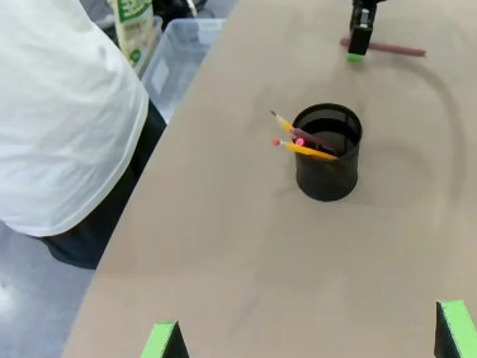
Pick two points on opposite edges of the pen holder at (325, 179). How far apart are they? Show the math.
Real size ≈ 12.2 cm
Edges: (327, 104), (327, 201)
Apparent size = 201 - 104 = 97 px
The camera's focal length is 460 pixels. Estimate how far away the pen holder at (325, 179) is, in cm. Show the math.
Distance = focal length × real size / apparent size = 460 × 12.2 / 97 = 57.9 cm
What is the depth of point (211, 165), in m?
0.631
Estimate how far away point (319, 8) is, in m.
0.778
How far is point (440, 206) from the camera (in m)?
0.587
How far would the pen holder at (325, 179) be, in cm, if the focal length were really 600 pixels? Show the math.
Distance = focal length × real size / apparent size = 600 × 12.2 / 97 = 75.5 cm
